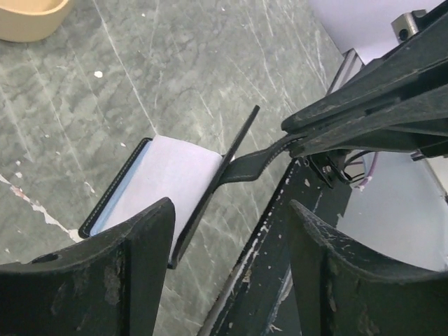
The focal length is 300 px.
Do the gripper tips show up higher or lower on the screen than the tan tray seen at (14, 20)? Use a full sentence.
The gripper tips are lower in the image.
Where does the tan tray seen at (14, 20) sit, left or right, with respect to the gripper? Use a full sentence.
With the gripper as reference, the tan tray seen at (14, 20) sits to the left.
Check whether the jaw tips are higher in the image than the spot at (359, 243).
Yes.
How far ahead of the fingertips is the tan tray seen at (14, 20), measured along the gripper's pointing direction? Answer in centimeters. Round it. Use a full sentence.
Looking down the gripper's axis, the fingertips are behind the tan tray seen at (14, 20) by 13 cm.
